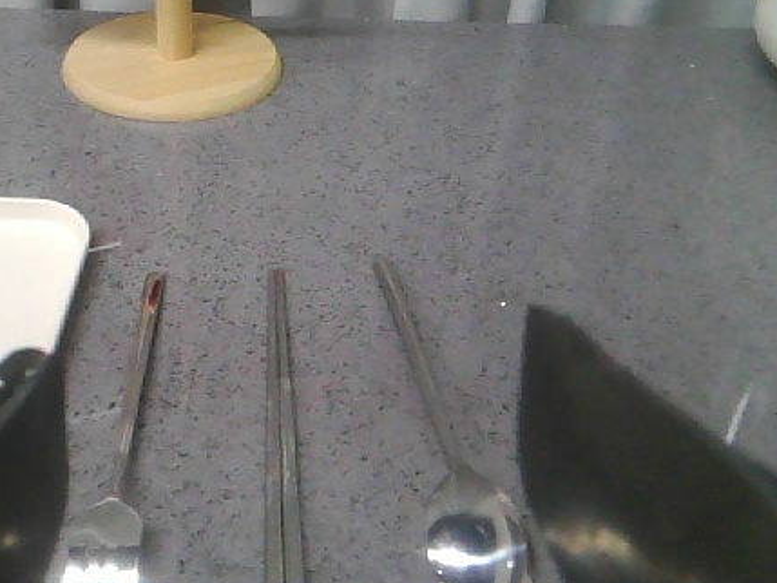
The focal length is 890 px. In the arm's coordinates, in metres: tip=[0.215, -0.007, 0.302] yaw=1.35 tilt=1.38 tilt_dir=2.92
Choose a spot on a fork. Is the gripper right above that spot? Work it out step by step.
Fork: pixel (102, 571)
Going straight down, the gripper lands: below the image
Offset right in the image ≈ -0.069 m
Offset up in the image ≈ 0.103 m
Image right, in the arm's axes = (cos(yaw), sin(yaw)) = (cos(1.35), sin(1.35)) = (0.219, 0.976)
Image up, in the arm's axes = (-sin(yaw), cos(yaw)) = (-0.976, 0.219)
Move = offset right × image right + offset up × image up = -0.069 × (0.219, 0.976) + 0.103 × (-0.976, 0.219) = (-0.116, -0.045) m
Target = tip + move = (0.215, -0.007) + (-0.116, -0.045) = (0.099, -0.052) m
Distance to move = √((-0.116)² + (-0.045)²) = 0.124 m
Lined up (within 0.02 m)? 0.124 ≥ 0.02, so no
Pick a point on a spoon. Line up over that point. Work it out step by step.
Spoon: pixel (477, 540)
Going straight down, the gripper lands: below the image
Offset right in the image ≈ 0.059 m
Offset up in the image ≈ 0.119 m
Image right, in the arm's axes = (cos(yaw), sin(yaw)) = (cos(1.35), sin(1.35)) = (0.219, 0.976)
Image up, in the arm's axes = (-sin(yaw), cos(yaw)) = (-0.976, 0.219)
Move = offset right × image right + offset up × image up = 0.059 × (0.219, 0.976) + 0.119 × (-0.976, 0.219) = (-0.103, 0.084) m
Target = tip + move = (0.215, -0.007) + (-0.103, 0.084) = (0.112, 0.077) m
Distance to move = √((-0.103)² + 0.084²) = 0.133 m
Already lined up (within 0.02 m)? 0.133 ≥ 0.02, so no
